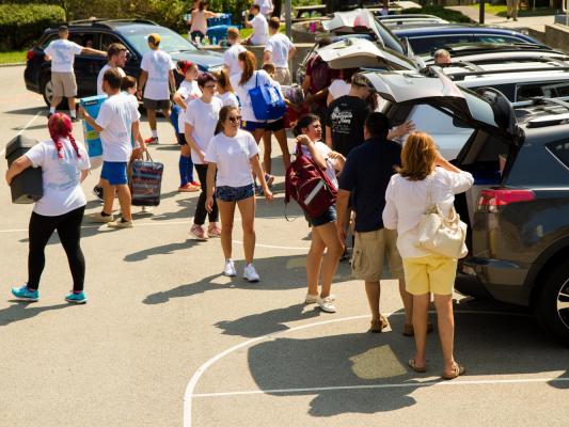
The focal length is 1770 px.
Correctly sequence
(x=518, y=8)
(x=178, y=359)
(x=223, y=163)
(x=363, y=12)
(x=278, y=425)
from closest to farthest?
(x=278, y=425)
(x=178, y=359)
(x=223, y=163)
(x=363, y=12)
(x=518, y=8)

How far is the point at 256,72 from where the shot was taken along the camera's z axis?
2217cm

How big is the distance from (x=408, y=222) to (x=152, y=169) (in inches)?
358

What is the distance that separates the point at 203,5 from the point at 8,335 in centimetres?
3148

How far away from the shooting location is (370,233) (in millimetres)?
13989

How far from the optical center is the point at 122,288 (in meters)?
17.1

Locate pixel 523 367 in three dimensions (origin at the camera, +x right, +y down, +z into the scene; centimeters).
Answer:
(174, 112, 1286)

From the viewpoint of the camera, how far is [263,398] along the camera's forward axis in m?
12.3

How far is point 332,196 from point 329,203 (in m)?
0.07

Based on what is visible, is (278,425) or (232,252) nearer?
(278,425)

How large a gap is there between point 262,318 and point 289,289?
1.44m

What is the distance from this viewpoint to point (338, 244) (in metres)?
15.1

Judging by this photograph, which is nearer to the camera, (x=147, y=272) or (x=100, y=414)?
(x=100, y=414)

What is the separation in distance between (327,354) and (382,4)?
39.4 meters

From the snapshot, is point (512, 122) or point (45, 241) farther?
point (45, 241)

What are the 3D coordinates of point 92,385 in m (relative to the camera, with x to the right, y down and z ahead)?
(-1.40, 1.26, 12.88)

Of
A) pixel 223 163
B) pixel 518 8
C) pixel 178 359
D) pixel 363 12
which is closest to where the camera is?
pixel 178 359

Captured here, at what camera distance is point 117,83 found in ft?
67.7

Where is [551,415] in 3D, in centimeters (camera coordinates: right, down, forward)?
(172, 131, 1141)

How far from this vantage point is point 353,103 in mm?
17647

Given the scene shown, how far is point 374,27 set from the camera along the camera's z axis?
2422 centimetres

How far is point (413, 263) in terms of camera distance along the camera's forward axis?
41.5 feet

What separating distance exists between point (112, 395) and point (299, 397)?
4.43 ft
